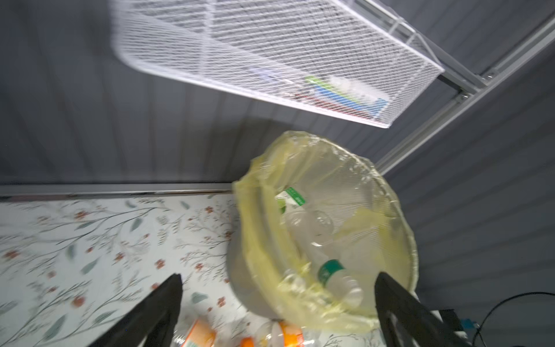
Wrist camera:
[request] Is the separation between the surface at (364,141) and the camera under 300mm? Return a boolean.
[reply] false
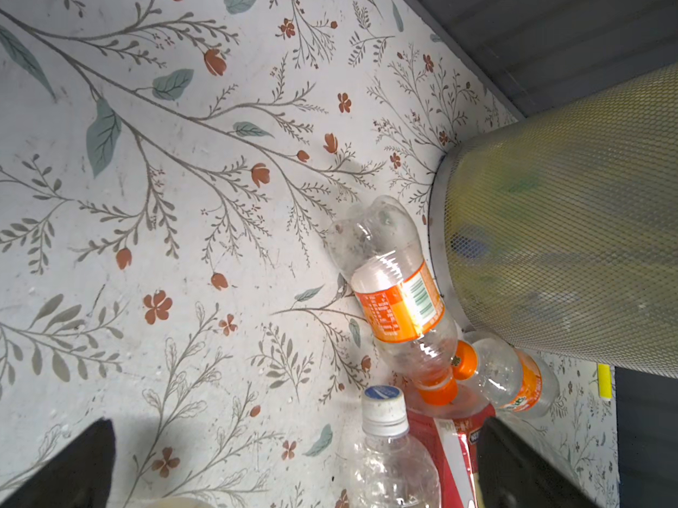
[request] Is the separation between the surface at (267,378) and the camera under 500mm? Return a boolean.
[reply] true
